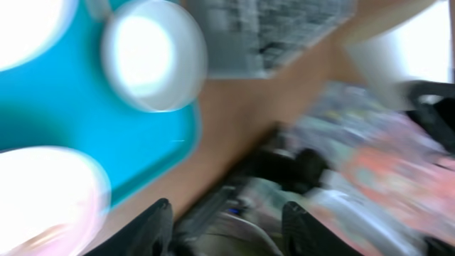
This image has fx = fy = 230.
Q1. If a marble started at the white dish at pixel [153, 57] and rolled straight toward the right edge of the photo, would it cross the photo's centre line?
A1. Yes.

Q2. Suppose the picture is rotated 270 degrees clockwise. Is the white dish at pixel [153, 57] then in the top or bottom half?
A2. Bottom.

